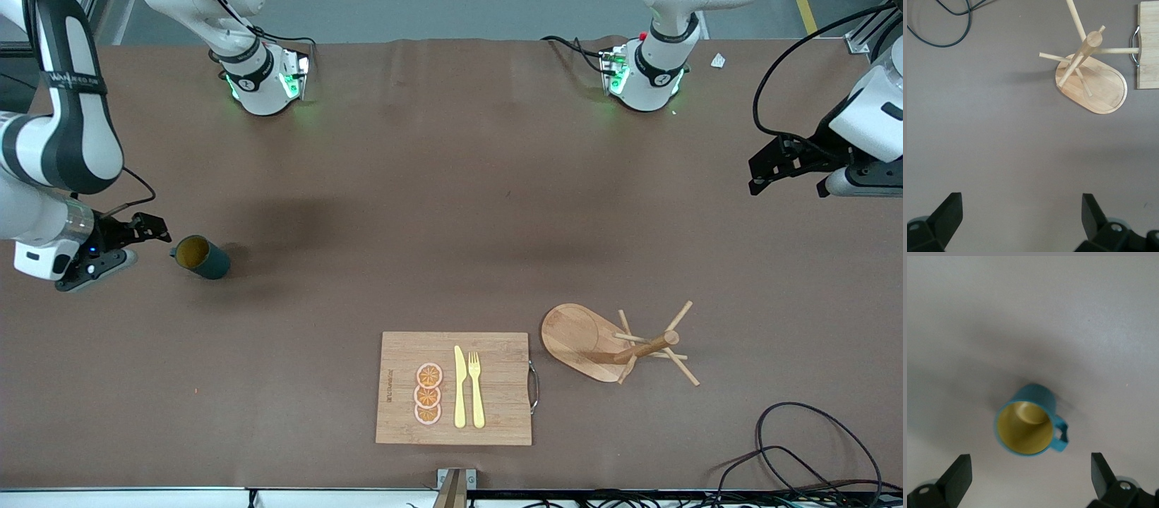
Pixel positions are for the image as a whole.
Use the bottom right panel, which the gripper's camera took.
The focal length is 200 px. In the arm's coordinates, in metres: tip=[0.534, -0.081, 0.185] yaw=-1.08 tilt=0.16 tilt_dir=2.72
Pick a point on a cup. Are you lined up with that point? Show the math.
Cup: pixel (1028, 424)
Where the gripper would land: (1045, 410)
Error right in the image ≈ -0.039 m
Error up in the image ≈ -0.049 m
Image right, in the arm's axes = (cos(yaw), sin(yaw)) = (cos(-1.08), sin(-1.08)) = (0.471, -0.882)
Image up, in the arm's axes = (-sin(yaw), cos(yaw)) = (0.882, 0.471)
Move = error right × image right + error up × image up = -0.039 × (0.471, -0.882) + (-0.049) × (0.882, 0.471) = (-0.062, 0.011) m
Target = tip + move = (0.534, -0.081) + (-0.062, 0.011) = (0.472, -0.070) m
Distance to move = √((-0.062)² + 0.011²) = 0.063 m
Lined up (within 0.02 m)? 0.063 ≥ 0.02, so no
